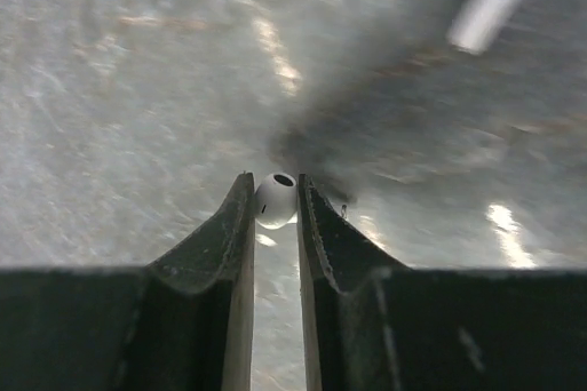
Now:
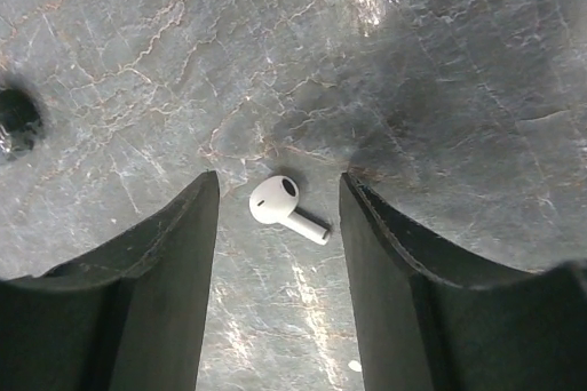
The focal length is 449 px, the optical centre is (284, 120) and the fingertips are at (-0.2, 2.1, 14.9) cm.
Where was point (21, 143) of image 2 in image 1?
out of view
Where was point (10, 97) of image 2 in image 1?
out of view
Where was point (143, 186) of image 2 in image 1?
[53, 103]
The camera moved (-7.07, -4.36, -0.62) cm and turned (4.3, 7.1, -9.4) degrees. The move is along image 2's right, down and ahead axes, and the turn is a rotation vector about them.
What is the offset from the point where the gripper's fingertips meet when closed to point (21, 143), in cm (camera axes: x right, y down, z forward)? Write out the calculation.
In image 1: out of view, so can't triangulate
Estimated depth: about 21.3 cm
Right of the camera: about -12.7 cm
Down from the camera: about 1.1 cm
From the fingertips = (right, down, depth) - fingertips = (-12.7, 1.1, 21.3) - (-0.2, 2.1, 14.9) = (-12.5, -1.0, 6.4) cm
Would closing now pinch that exact spot? no
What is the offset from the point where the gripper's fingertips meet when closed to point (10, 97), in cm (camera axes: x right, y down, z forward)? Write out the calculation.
In image 1: out of view, so can't triangulate
Estimated depth: about 21.1 cm
Right of the camera = (x - centre x) * depth / focal length = (10 - 284) * 21.1 / 449 = -12.9 cm
Down from the camera = (y - centre y) * depth / focal length = (97 - 120) * 21.1 / 449 = -1.1 cm
From the fingertips = (right, down, depth) - fingertips = (-12.9, -1.1, 21.1) - (-0.2, 2.1, 14.9) = (-12.7, -3.2, 6.2) cm
Would closing now pinch that exact spot? no
